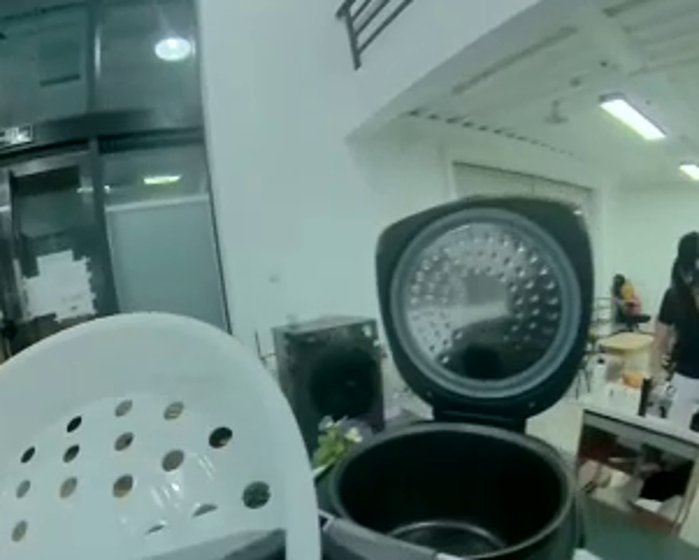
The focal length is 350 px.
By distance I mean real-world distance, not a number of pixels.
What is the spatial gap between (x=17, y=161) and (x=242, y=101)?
1.903m

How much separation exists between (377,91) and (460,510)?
114.05 inches

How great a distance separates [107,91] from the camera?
8.203 ft

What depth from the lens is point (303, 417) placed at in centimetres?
204.2

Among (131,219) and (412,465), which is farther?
(131,219)

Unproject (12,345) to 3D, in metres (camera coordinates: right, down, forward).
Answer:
(-2.667, 0.374, 2.012)

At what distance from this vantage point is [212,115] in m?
2.641

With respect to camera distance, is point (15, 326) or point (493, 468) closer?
point (493, 468)

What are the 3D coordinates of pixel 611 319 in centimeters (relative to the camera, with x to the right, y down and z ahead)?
(441.0, 45.8, 526.7)

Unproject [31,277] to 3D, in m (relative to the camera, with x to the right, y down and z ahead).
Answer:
(-2.486, -0.153, 2.144)

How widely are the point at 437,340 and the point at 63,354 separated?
0.418m

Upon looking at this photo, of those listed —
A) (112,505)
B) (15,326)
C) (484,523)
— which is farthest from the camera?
(15,326)

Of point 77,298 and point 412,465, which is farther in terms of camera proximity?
point 77,298

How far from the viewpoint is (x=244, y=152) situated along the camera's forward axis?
9.012 feet

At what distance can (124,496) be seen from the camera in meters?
0.108

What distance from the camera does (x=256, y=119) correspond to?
279.1cm

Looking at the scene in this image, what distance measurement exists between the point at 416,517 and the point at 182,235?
2.924 meters

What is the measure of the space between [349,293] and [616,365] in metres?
2.977

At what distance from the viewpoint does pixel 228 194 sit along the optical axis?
2682 mm

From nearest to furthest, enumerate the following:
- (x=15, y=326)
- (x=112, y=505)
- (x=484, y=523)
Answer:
(x=112, y=505), (x=484, y=523), (x=15, y=326)

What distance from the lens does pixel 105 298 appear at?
7.956ft

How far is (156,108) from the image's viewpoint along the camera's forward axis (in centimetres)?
265.1

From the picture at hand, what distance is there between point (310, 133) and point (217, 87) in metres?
0.851
